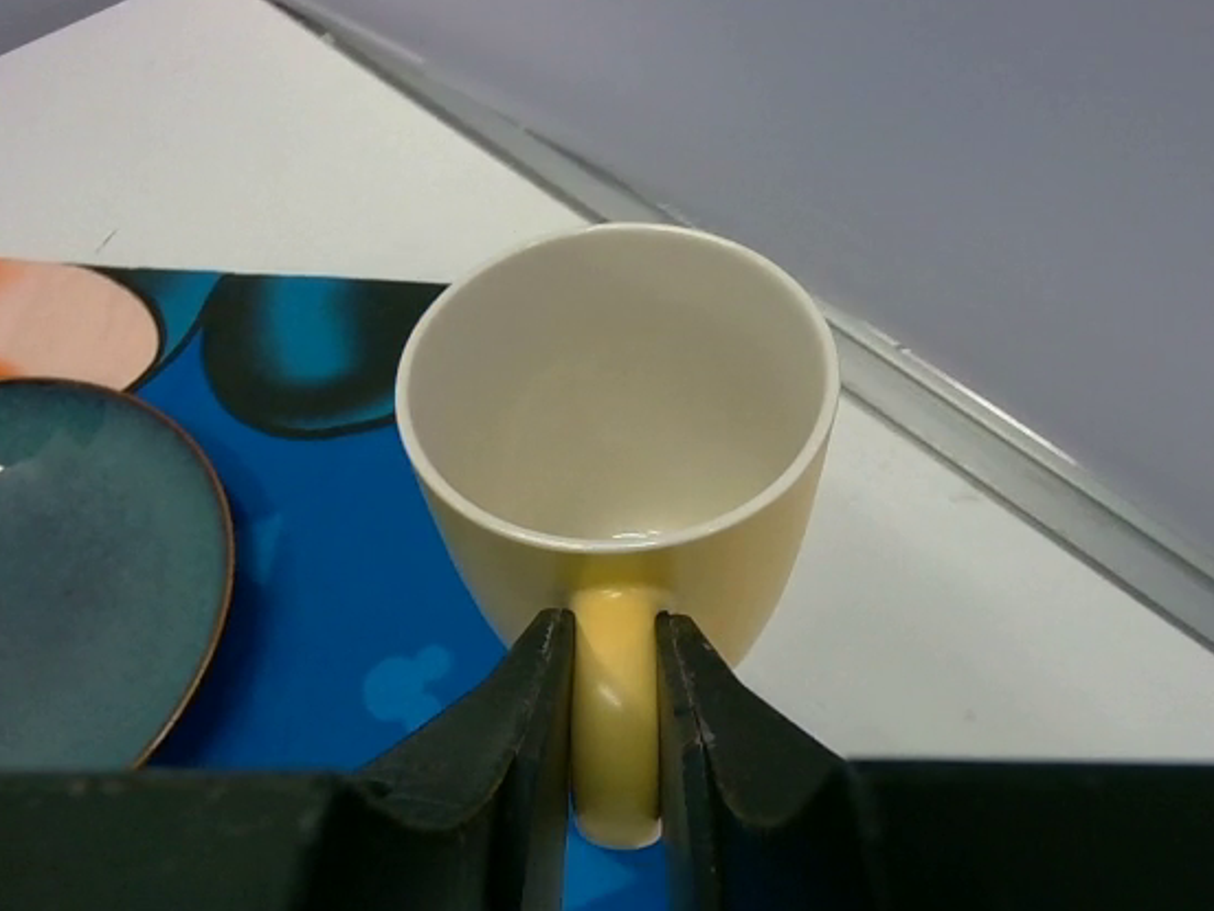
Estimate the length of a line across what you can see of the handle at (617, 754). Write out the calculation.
Real size: about 3.8 cm
Endpoints: (617, 587), (617, 848)
Size in pixels = 848 - 587 = 261 px
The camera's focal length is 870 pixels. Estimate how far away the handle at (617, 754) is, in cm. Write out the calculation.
Distance = focal length * real size / size in pixels = 870 * 3.8 / 261 = 12.7 cm
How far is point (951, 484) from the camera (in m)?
0.387
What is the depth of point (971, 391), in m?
0.408
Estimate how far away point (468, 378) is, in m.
0.175
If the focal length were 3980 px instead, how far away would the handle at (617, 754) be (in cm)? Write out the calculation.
Distance = focal length * real size / size in pixels = 3980 * 3.8 / 261 = 57.9 cm
